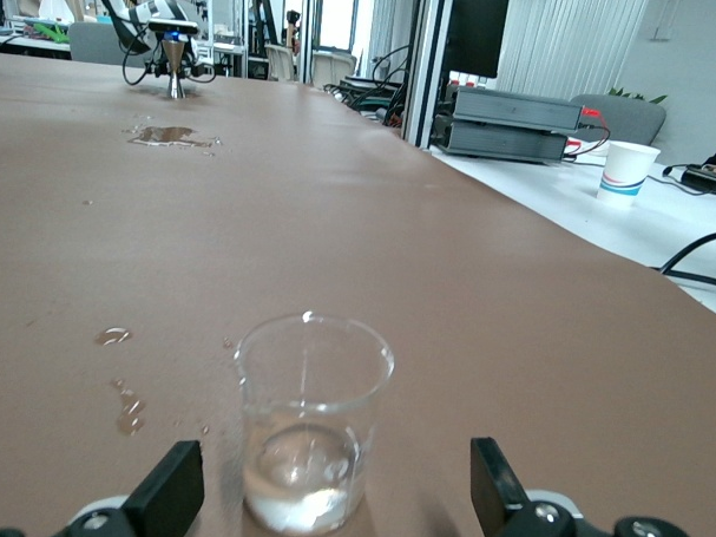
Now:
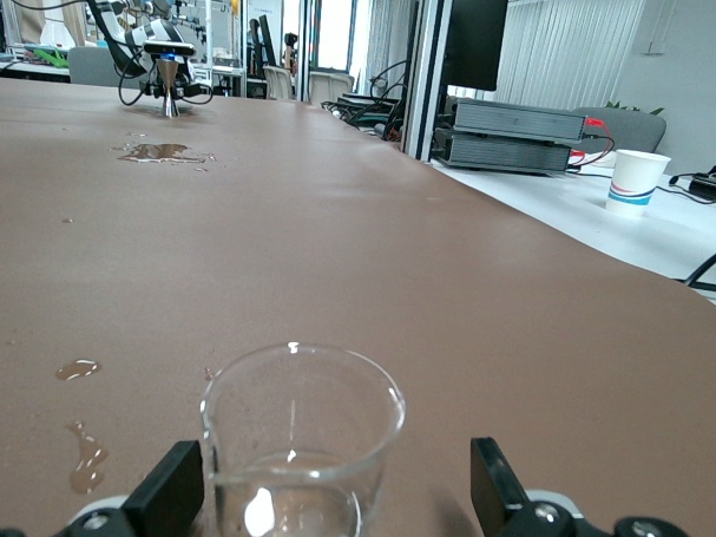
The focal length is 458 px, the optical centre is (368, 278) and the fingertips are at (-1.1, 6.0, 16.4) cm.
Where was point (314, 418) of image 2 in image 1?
[320, 381]
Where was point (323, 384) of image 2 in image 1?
[328, 350]
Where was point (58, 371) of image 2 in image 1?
[95, 337]
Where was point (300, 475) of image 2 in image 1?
[310, 409]
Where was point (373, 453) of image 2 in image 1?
[367, 395]
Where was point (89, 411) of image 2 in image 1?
[126, 370]
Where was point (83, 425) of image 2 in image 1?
[122, 382]
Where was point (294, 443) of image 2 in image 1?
[304, 395]
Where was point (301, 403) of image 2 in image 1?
[310, 366]
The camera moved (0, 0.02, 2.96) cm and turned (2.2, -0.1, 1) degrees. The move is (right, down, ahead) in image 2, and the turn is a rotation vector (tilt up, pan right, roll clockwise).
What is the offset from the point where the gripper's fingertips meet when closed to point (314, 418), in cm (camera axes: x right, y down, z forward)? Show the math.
Same point in image 1: (320, 381)
Lens distortion: small
With the camera's turn undone = (320, 381) rotated by (-2.2, 0.1, -1) degrees = (322, 400)
Shift in y = 400 - 418 = -18 px
Pixels from centre = 400 - 278 = 122 px
Depth = (focal length × move down - pixels from centre × move ahead) / shift = (458 × 0.02 - 122 × 2.96) / (-18) = (9.16 - 361.12) / (-18) = -351.96 / (-18) = 19.6 cm
Right of the camera = (x - centre x) × depth / focal length = (314 - 368) × 19.6 / 458 = -2.3 cm
Down from the camera = (y - centre y) × depth / focal length = (418 - 278) × 19.6 / 458 = 6.0 cm
From the fingertips = (right, down, depth) - fingertips = (-2.3, 6.0, 19.6) - (-1.1, 6.0, 16.4) = (-1.2, 0.0, 3.2) cm
Between the fingers? no
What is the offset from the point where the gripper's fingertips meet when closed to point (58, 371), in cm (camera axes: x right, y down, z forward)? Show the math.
Same point in image 1: (95, 337)
Lens distortion: small
With the camera's turn undone = (95, 337) rotated by (-2.2, 0.1, -1) degrees = (96, 360)
Shift in x = 96 - 58 = 38 px
Pixels from centre = 96 - 368 = -272 px
Depth = (focal length × move right - pixels from centre × move ahead) / shift = (458 × 0 - (-272) × 2.96) / 38 = (0 - (-805.12)) / 38 = 805.12 / 38 = 21.2 cm
Right of the camera ≈ -14.5 cm
Down from the camera ≈ 4.4 cm
From the fingertips = (right, down, depth) - fingertips = (-14.5, 4.4, 21.2) - (-1.1, 6.0, 16.4) = (-13.4, -1.6, 4.8) cm
Between the fingers? no
